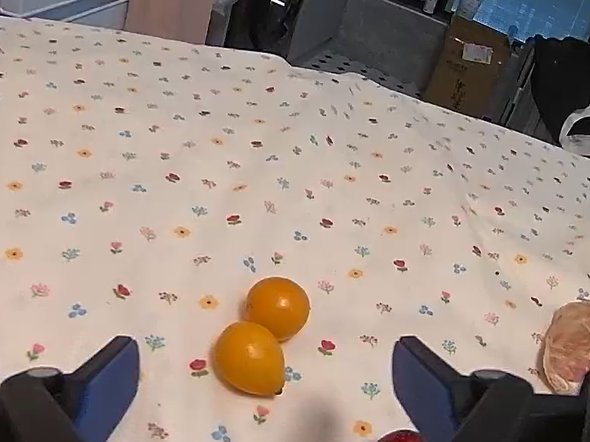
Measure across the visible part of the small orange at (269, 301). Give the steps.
Actual size ≈ 2.5 cm
Opposite edges: (250, 289), (305, 323)
Apparent size = √((305 − 250)² + (323 − 289)²) = 65 px
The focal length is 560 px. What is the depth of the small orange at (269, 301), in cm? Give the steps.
Distance = focal length × actual size ÷ apparent size = 560 × 2.5 ÷ 65 = 21.5 cm
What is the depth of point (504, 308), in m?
0.274
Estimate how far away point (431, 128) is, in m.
0.439
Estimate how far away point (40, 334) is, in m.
0.195
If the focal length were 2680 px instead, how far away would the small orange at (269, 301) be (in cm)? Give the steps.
Distance = focal length × actual size ÷ apparent size = 2680 × 2.5 ÷ 65 = 103.1 cm
